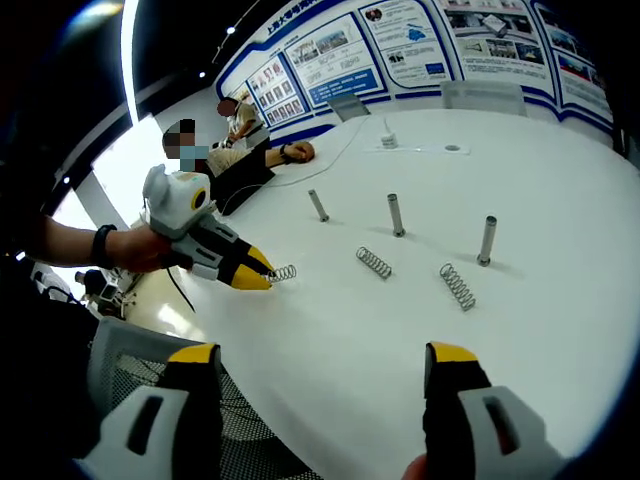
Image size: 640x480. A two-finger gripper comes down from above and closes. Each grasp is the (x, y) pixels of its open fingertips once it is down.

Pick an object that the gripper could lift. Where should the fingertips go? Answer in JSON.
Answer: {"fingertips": [[441, 260], [475, 318]]}

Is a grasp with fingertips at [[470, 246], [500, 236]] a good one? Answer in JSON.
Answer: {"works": true}

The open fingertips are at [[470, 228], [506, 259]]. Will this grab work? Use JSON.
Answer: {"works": true}

